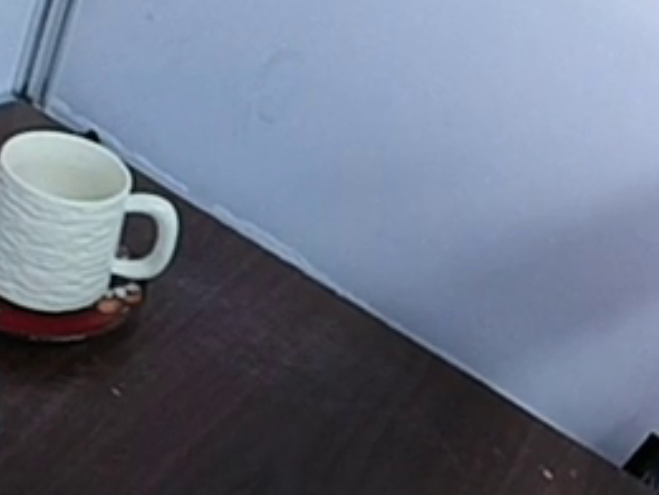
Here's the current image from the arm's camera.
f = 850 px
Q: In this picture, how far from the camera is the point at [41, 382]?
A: 0.505 meters, roughly.
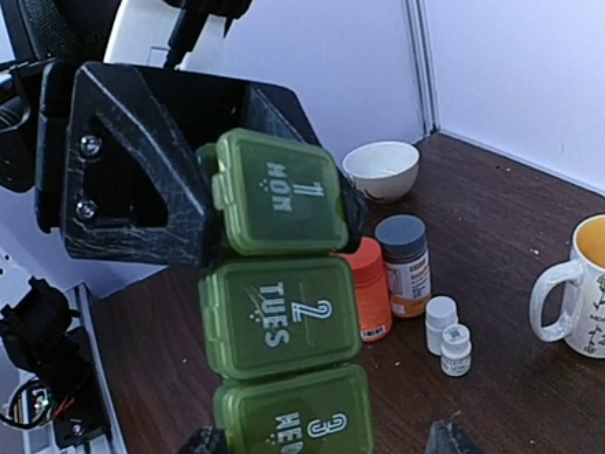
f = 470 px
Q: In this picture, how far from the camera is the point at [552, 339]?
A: 0.396 meters, roughly.
